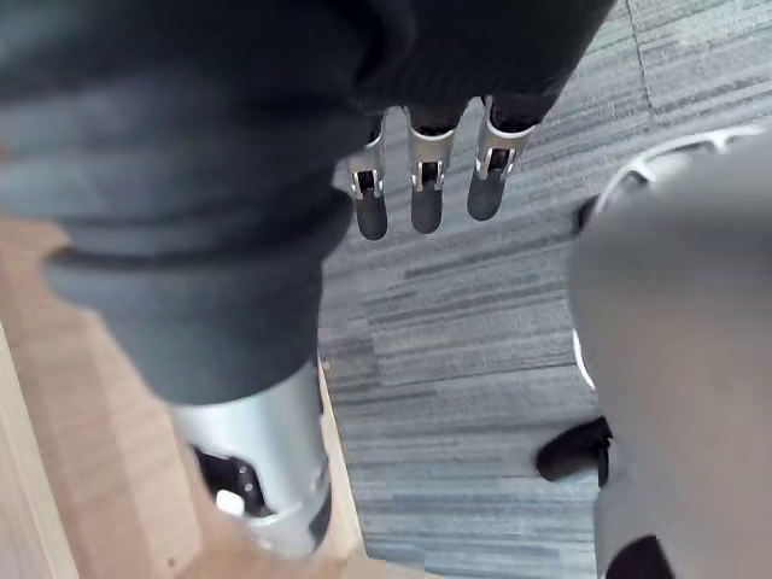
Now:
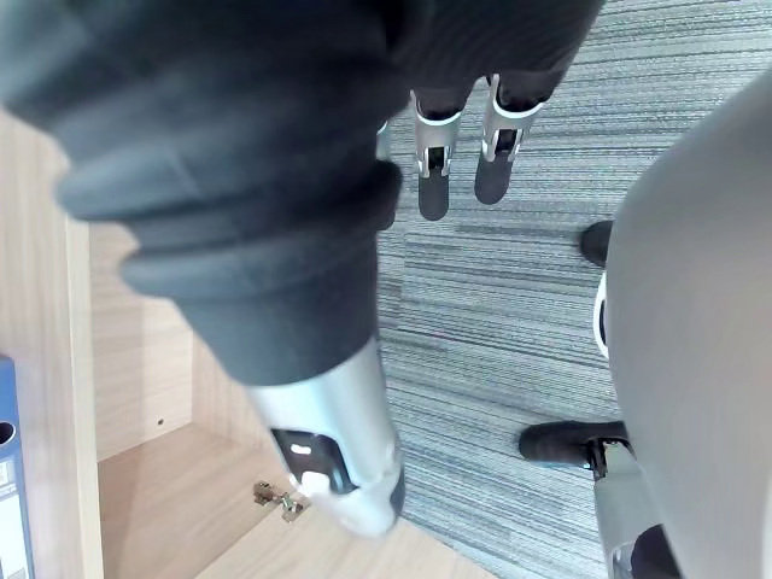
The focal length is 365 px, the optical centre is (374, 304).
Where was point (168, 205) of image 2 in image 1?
on the gripper
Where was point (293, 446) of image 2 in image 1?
on the gripper
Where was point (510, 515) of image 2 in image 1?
[553, 536]
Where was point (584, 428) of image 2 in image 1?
[587, 430]
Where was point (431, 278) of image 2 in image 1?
[397, 328]
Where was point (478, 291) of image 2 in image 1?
[447, 326]
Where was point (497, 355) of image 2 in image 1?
[484, 381]
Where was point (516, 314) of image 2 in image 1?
[487, 337]
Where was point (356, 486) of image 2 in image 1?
on the gripper
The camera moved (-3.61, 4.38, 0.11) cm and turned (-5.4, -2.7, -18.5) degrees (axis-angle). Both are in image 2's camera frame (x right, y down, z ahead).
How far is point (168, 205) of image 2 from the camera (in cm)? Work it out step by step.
In image 1: it moves with the camera, so can't triangulate
Depth by eye ≈ 4.2 cm
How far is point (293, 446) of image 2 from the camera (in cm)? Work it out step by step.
In image 1: it moves with the camera, so can't triangulate
Depth by eye ≈ 6.2 cm
